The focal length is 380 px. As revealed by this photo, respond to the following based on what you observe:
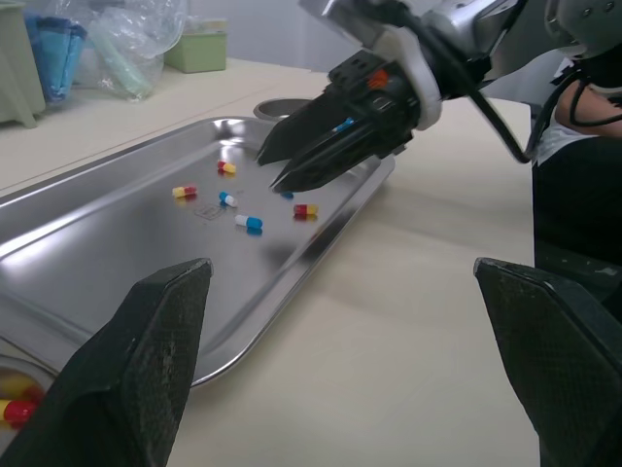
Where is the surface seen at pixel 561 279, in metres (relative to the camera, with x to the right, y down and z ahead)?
(0.049, 0.010, 0.075)

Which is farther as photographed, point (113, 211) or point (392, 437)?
point (113, 211)

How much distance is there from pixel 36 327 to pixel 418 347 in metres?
0.17

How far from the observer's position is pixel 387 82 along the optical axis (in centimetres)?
21.4

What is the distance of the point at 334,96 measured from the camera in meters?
0.23

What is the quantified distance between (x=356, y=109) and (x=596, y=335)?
0.18 metres

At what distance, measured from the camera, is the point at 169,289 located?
7.4 centimetres

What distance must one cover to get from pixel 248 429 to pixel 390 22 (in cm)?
21.6

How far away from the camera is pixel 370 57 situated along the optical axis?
0.735ft

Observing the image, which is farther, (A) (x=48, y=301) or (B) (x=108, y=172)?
(B) (x=108, y=172)

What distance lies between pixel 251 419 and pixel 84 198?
0.723ft

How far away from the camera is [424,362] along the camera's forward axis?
182 millimetres

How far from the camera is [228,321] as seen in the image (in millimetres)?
198

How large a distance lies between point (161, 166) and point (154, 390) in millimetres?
314

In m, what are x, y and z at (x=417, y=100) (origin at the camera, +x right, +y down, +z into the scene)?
(0.059, -0.074, 0.215)

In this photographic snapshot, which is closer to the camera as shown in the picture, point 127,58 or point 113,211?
point 113,211

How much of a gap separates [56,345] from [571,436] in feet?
0.56

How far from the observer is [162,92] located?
561mm

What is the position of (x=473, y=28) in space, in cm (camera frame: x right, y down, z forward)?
(10.0, -12.6, 23.5)

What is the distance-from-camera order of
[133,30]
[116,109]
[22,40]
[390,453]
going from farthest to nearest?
[133,30], [116,109], [22,40], [390,453]

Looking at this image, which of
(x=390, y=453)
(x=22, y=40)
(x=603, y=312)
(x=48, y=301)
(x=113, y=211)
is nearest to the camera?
(x=603, y=312)

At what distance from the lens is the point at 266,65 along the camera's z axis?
774 millimetres

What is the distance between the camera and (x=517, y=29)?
23.5 centimetres
